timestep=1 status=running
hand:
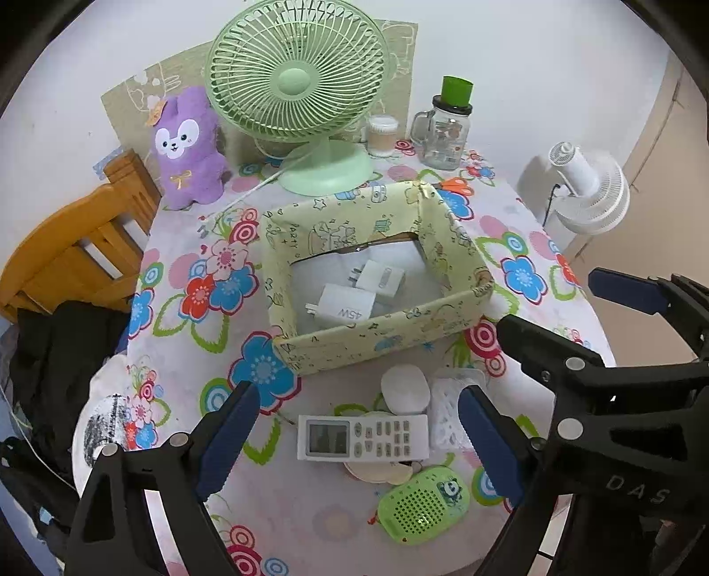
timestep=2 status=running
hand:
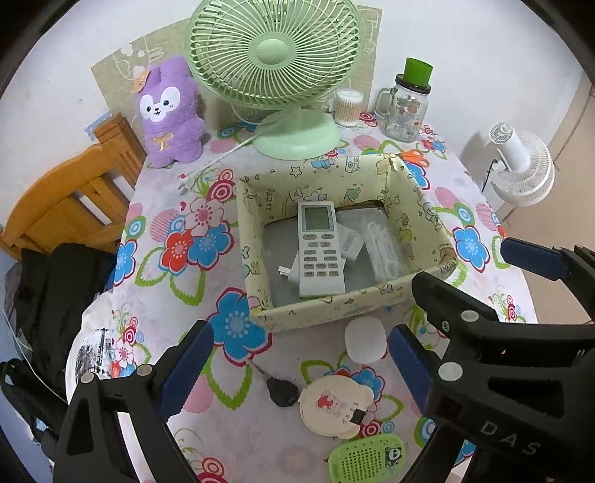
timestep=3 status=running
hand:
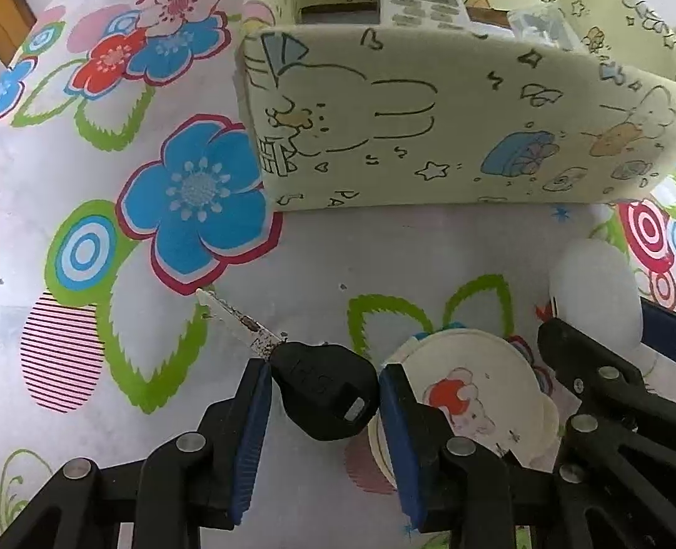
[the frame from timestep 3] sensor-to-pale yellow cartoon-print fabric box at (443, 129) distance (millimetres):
114
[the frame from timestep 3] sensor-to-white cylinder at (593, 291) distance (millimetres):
124
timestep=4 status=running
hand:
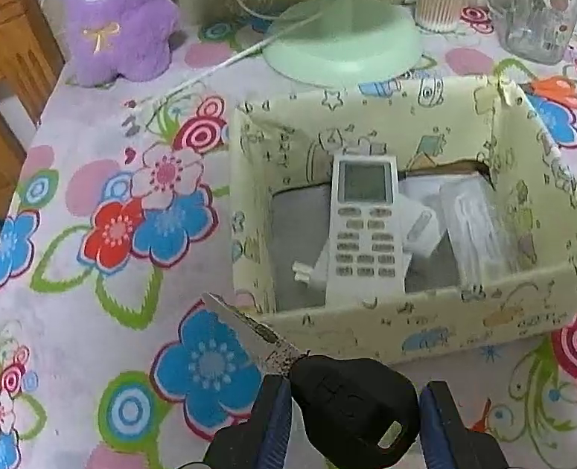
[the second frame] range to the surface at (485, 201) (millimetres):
344
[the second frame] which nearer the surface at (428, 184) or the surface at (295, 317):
surface at (295, 317)
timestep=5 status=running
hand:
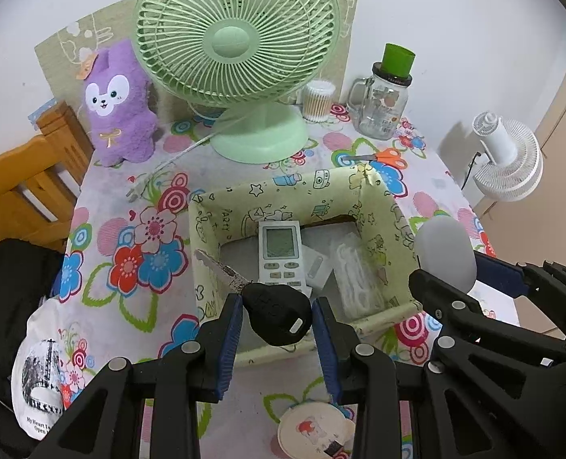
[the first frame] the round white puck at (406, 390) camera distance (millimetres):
262
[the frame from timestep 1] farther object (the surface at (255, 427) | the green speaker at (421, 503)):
surface at (255, 427)
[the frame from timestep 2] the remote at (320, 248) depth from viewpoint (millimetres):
238
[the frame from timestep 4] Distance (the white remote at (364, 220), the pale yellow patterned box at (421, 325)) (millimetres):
83
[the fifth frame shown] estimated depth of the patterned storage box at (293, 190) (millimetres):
244
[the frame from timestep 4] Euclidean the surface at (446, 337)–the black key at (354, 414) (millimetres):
145
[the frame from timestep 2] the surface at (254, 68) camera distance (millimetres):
190
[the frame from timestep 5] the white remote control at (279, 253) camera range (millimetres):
244
